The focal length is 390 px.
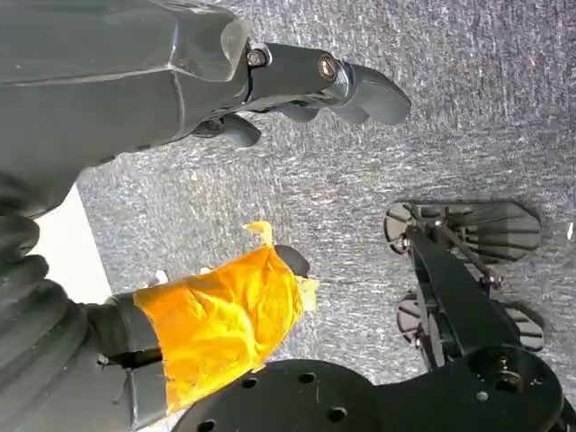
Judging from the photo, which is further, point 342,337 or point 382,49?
point 342,337

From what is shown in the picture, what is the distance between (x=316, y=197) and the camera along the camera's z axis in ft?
2.504

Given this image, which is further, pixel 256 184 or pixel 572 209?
pixel 256 184

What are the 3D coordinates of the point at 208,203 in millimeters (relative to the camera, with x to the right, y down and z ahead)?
(-189, -29, 938)

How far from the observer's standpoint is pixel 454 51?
54.5cm

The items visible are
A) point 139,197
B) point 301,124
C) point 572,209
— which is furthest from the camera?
point 139,197

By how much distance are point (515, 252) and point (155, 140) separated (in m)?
0.575

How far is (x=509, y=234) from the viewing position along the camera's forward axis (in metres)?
0.559

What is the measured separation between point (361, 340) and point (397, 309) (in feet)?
0.451

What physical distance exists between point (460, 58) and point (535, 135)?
0.502ft

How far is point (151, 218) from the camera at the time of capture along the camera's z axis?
3.565ft

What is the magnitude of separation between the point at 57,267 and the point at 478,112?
4.107ft

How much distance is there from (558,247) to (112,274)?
4.142 ft

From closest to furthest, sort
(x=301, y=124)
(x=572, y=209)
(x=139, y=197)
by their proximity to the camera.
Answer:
(x=572, y=209) → (x=301, y=124) → (x=139, y=197)

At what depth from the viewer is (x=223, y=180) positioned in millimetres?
887

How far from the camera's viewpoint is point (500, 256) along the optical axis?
1.890ft

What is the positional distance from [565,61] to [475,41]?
11.7cm

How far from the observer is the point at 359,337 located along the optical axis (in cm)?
81.8

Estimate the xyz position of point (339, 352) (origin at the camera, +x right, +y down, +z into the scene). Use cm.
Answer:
(11.9, 31.0, 86.8)

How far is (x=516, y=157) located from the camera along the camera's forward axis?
53.7 centimetres

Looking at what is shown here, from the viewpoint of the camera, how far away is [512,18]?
1.609 feet

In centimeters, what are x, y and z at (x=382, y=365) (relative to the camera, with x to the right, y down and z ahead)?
(20.3, 32.0, 80.7)

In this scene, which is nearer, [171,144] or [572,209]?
[572,209]
